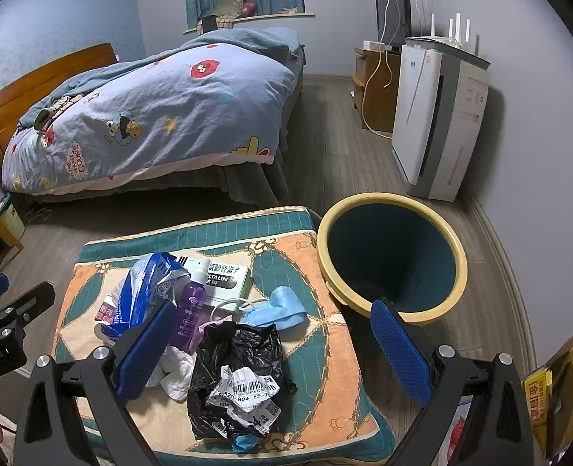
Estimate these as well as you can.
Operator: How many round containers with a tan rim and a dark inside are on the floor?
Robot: There is one round container with a tan rim.
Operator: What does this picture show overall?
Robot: A robot gripper reaches over a patterned mat holding assorted litter and household items, with furniture around the room.
Operator: Tell me if the wooden TV cabinet at column 378, row 85 is nearer to the camera than 90 in.
Robot: Yes.
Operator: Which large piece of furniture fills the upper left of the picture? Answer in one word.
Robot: Bed
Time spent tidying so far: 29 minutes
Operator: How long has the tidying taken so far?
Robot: The tidying has taken 29 minutes so far.
Operator: Let me know the depth of the black plastic bag at column 238, row 371. In inches, please.
Robot: 8.3
